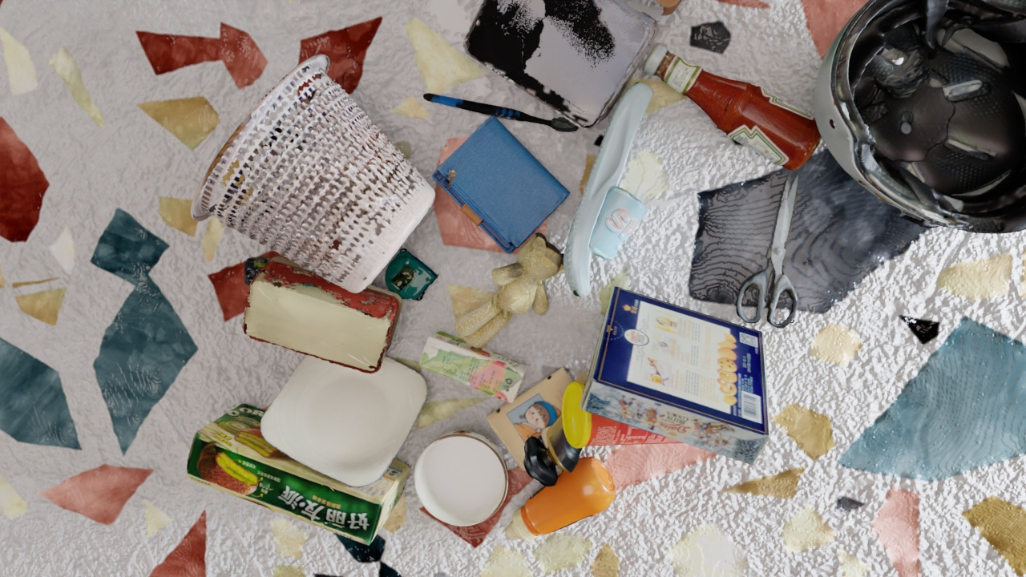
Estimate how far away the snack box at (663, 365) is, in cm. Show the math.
Opposite edges: (594, 352), (767, 407)
Actual size across the line of sight ≈ 19.5 cm
Size in the image = sqrt((767 - 594)^2 + (407 - 352)^2) = 182 px
Focal length ≈ 740 px
Depth = focal length * actual size / size in the image = 740 * 19.5 / 182 = 79.3 cm
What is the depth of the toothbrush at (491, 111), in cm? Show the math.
Opposite edges: (424, 94), (578, 128)
Actual size across the line of sight ≈ 18.6 cm
Size in the image = sqrt((578 - 424)^2 + (128 - 94)^2) = 158 px
Depth = focal length * actual size / size in the image = 740 * 18.6 / 158 = 87.1 cm
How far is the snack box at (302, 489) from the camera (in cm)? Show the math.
Opposite edges: (196, 431), (394, 506)
Actual size across the line of sight ≈ 25.7 cm
Size in the image = sqrt((394 - 196)^2 + (506 - 431)^2) = 212 px
Depth = focal length * actual size / size in the image = 740 * 25.7 / 212 = 89.7 cm
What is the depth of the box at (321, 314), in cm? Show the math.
Opposite edges: (245, 277), (397, 322)
Actual size across the line of sight ≈ 18.6 cm
Size in the image = sqrt((397 - 245)^2 + (322 - 277)^2) = 159 px
Depth = focal length * actual size / size in the image = 740 * 18.6 / 159 = 86.6 cm
